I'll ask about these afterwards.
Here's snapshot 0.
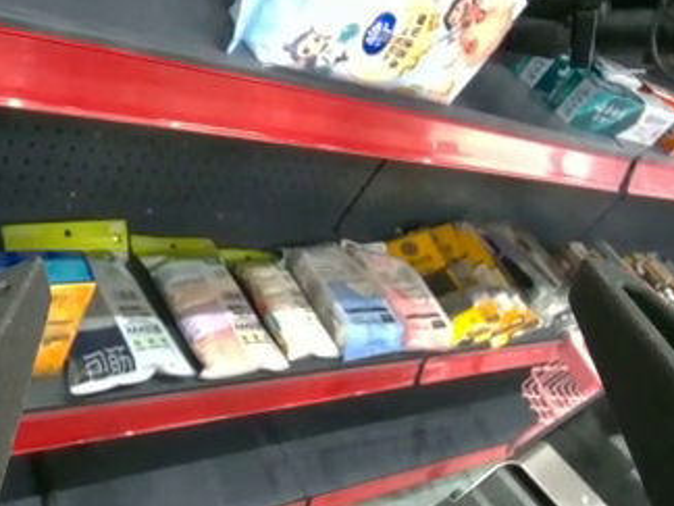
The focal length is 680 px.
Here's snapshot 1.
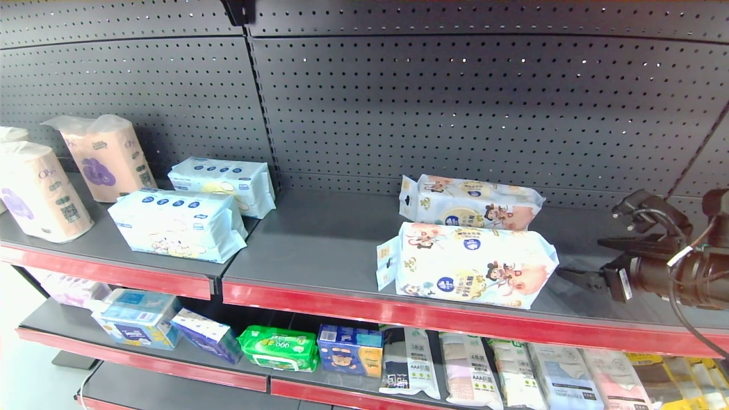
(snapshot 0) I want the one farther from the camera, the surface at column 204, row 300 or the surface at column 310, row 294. The surface at column 310, row 294
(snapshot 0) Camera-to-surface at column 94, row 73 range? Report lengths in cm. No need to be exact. About 38 cm
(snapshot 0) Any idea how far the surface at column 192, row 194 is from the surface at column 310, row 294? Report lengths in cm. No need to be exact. About 23 cm
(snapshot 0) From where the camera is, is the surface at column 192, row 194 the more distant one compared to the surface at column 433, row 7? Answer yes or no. Yes
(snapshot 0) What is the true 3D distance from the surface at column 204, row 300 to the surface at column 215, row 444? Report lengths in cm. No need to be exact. About 49 cm
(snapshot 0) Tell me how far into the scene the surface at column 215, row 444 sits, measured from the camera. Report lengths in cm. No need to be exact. About 124 cm
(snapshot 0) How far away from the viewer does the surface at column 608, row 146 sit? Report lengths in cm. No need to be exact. About 83 cm
